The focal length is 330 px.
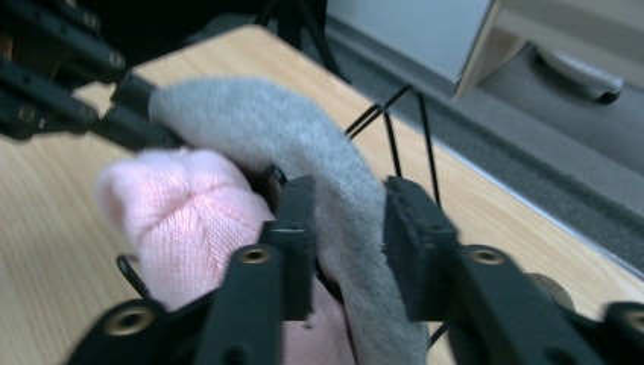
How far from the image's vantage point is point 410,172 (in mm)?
369

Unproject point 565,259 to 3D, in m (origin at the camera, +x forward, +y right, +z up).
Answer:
(0.310, 0.231, -0.073)

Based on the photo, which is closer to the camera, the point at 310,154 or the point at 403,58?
the point at 310,154

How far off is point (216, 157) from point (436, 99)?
1.390 meters

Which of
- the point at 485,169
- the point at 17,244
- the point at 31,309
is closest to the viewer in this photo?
the point at 31,309

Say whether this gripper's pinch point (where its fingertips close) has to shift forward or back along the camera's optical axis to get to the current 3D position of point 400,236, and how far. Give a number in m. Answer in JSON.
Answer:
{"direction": "back", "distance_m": 0.028}

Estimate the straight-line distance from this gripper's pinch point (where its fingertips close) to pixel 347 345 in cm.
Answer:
6.0

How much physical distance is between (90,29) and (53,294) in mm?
228

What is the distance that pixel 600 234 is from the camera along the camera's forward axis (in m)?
0.998

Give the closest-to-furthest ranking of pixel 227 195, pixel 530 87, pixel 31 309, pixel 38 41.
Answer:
pixel 227 195, pixel 38 41, pixel 31 309, pixel 530 87

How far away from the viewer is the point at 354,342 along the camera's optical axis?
0.427 feet

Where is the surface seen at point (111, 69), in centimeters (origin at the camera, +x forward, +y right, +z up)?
(17.1, -10.9, 5.9)

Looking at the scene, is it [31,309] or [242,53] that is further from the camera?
[242,53]

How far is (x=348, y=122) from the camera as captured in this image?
41.5cm

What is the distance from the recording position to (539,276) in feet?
0.981

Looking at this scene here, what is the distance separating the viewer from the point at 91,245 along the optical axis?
302 mm

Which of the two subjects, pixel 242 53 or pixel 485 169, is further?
pixel 485 169

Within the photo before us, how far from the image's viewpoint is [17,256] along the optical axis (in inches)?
11.56

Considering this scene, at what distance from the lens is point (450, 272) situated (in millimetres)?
72

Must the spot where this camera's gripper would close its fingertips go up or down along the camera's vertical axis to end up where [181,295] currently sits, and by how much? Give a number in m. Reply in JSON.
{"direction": "down", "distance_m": 0.024}

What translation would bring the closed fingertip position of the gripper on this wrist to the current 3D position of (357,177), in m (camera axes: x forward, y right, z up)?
(0.020, 0.006, 0.009)

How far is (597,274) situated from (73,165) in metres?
0.538

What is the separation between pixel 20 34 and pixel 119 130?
5.8 centimetres

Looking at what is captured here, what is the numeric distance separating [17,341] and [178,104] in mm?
246

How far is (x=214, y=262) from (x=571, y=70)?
1759 mm

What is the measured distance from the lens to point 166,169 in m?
0.108

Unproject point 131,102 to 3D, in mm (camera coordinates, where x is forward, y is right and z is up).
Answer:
(182, -105, 44)
